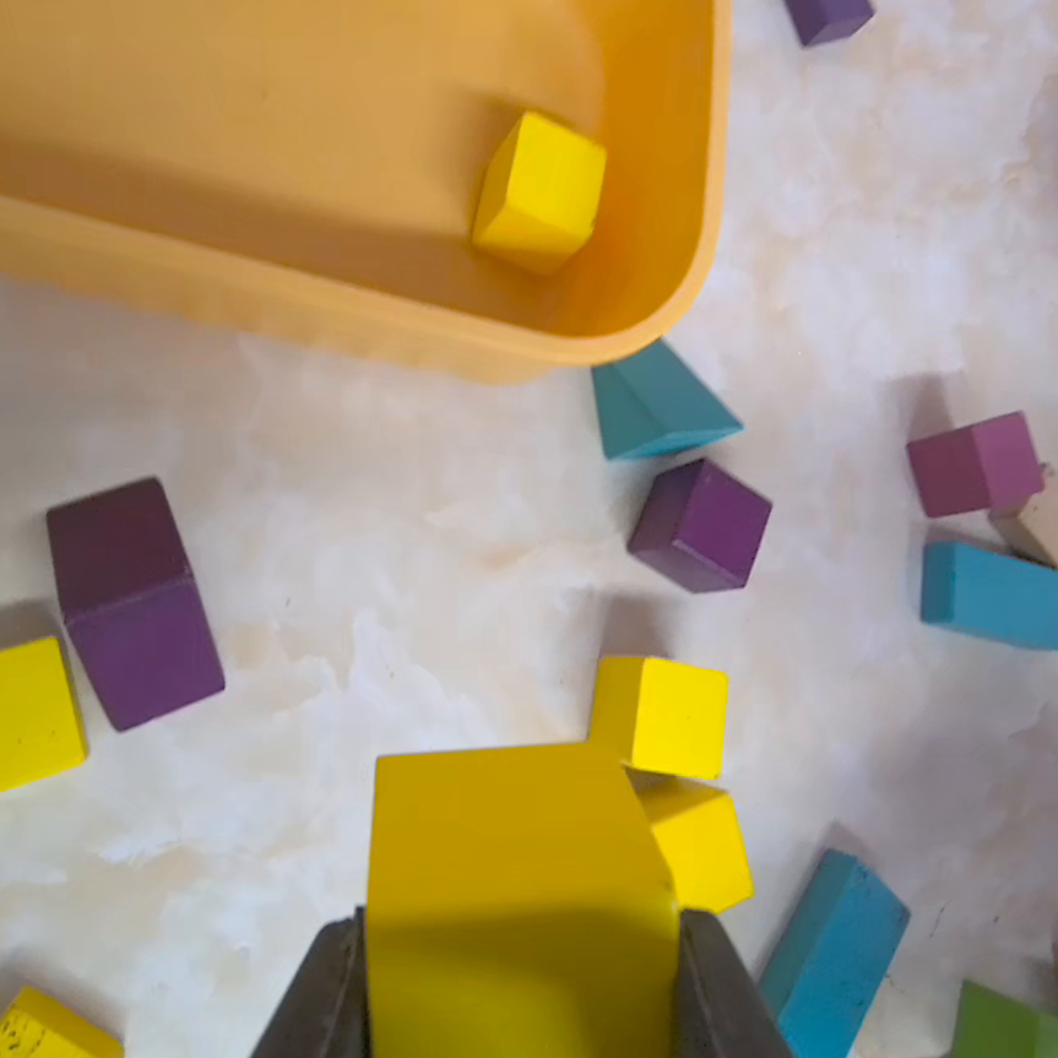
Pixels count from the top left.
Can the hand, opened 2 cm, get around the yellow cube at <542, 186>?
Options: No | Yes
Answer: No
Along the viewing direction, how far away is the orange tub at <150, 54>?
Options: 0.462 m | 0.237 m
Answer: 0.237 m
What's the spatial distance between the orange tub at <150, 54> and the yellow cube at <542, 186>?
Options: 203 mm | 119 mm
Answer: 119 mm
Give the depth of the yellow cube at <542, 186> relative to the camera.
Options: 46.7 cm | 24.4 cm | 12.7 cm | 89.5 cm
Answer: 24.4 cm
